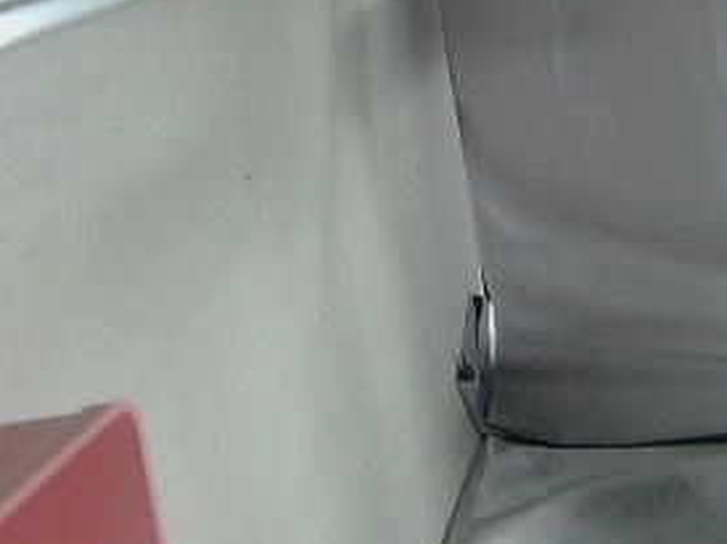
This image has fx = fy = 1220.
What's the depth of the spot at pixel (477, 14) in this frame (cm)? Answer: 132.6 cm
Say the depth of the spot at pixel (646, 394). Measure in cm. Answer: 143.0 cm
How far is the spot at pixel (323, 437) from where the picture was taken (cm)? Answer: 92.7 cm
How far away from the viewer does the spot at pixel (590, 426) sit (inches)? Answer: 57.0 in
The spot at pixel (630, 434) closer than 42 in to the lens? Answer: no
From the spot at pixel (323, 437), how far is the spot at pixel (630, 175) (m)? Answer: 0.584 m
